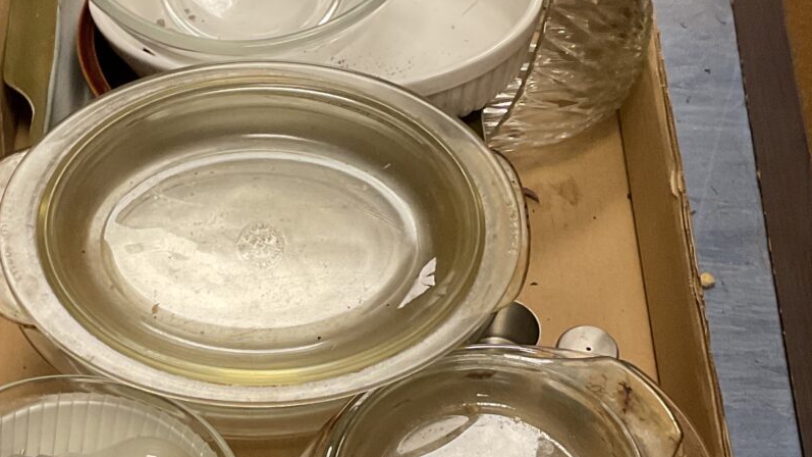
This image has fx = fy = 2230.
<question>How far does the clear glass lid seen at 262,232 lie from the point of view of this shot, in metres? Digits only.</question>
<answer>1.155</answer>
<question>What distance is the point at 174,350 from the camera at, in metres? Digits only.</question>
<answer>1.088</answer>
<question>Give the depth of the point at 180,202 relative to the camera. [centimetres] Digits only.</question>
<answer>116.2</answer>
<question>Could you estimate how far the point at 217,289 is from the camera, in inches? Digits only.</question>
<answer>44.5</answer>
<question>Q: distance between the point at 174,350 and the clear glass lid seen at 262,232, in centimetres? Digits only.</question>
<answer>9.8</answer>
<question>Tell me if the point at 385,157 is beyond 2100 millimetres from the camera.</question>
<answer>No.</answer>
